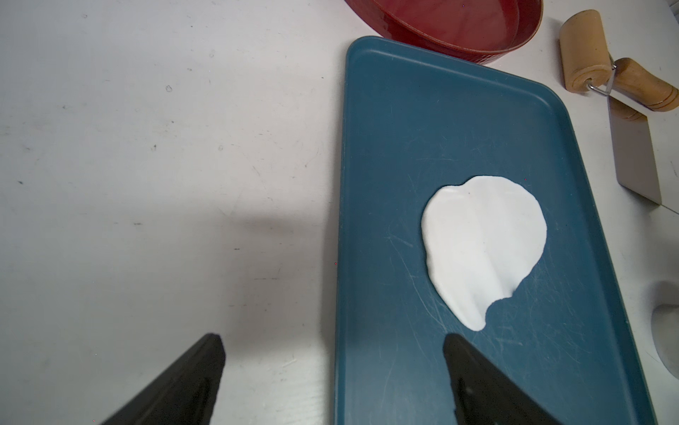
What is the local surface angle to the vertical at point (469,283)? Around 88°.
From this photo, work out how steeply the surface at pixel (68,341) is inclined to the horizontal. Around 0°.
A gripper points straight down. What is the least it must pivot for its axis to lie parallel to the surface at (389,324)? Around 89°.
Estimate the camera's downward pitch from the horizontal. Around 68°.
